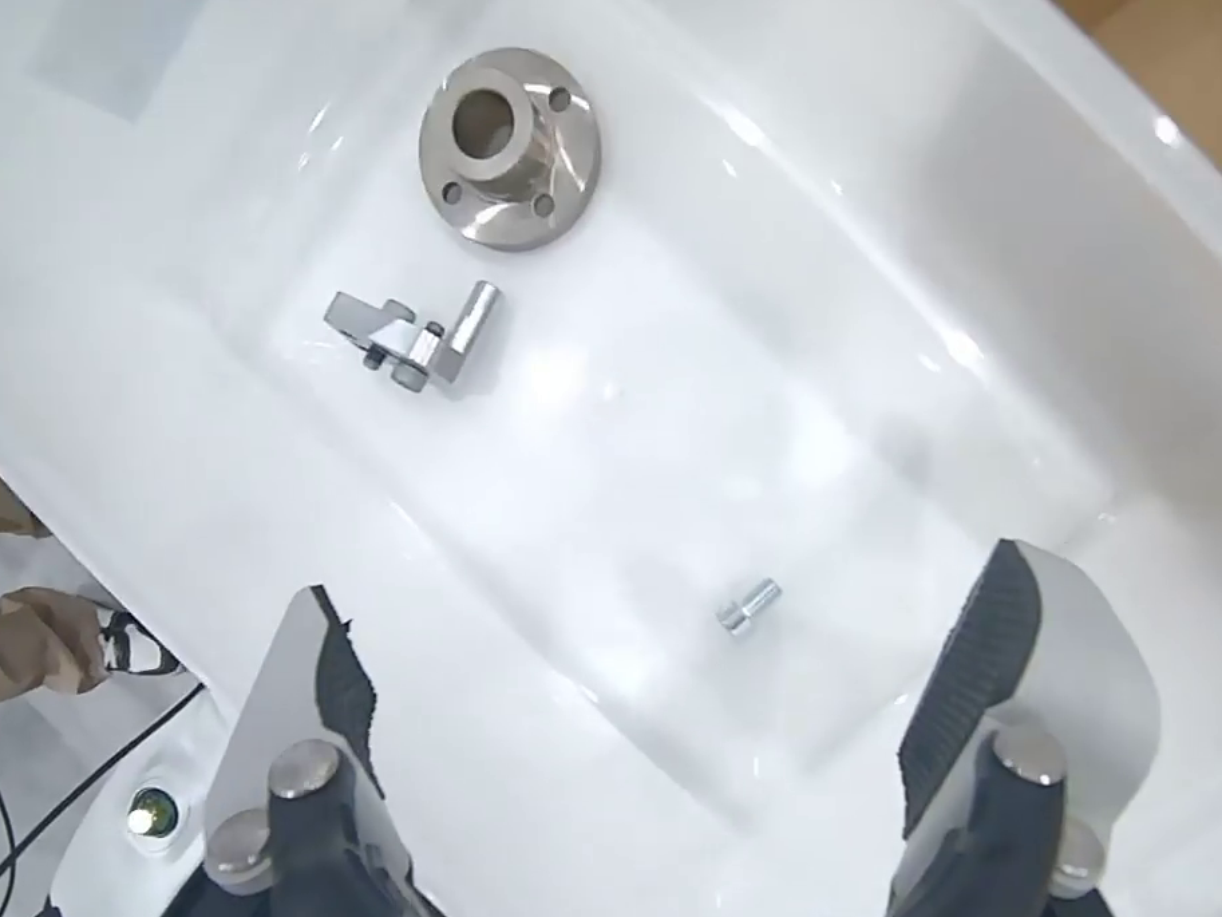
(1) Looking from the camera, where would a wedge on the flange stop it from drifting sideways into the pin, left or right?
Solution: right
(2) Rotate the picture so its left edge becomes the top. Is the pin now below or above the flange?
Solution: below
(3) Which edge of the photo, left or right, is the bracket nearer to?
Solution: left
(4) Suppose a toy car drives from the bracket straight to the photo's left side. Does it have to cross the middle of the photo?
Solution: no
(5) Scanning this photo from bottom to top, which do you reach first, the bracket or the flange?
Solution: the bracket
